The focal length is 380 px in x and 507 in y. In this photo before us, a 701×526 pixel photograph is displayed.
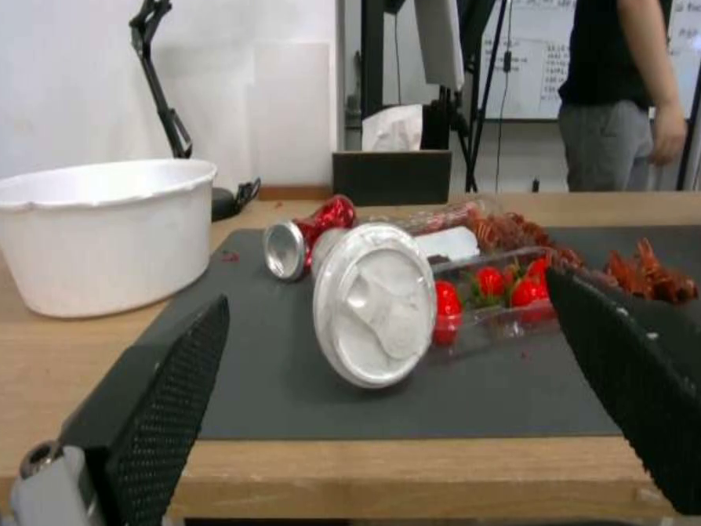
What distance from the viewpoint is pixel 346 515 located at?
0.805 ft

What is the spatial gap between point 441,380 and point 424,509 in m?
0.081

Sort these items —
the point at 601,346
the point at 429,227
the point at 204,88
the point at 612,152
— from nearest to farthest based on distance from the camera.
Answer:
the point at 601,346
the point at 429,227
the point at 204,88
the point at 612,152

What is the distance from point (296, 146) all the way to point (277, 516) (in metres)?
0.670

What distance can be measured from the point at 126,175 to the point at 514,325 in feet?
1.649

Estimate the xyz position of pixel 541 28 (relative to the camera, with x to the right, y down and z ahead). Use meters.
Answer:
(1.218, -1.124, 2.404)

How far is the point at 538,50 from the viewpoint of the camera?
8.029 feet

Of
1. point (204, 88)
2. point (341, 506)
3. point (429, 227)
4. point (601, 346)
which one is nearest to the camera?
point (601, 346)

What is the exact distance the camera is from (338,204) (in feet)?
1.701

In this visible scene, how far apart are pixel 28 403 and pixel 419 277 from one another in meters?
0.307

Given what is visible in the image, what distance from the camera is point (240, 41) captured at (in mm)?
788

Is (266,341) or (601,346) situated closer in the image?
(601,346)

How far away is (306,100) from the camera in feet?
2.657

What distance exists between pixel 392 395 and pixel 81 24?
892mm

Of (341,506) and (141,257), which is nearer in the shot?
(341,506)

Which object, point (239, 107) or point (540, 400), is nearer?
point (540, 400)

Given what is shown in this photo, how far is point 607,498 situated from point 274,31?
787 millimetres

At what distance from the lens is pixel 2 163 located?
0.861 m

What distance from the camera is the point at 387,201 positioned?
2.487 ft

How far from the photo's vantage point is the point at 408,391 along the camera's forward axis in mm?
295

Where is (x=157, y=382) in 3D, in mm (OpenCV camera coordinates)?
(-42, 19, 82)

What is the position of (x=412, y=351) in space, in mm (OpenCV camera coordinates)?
(45, 48, 277)

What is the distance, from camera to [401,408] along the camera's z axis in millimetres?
281
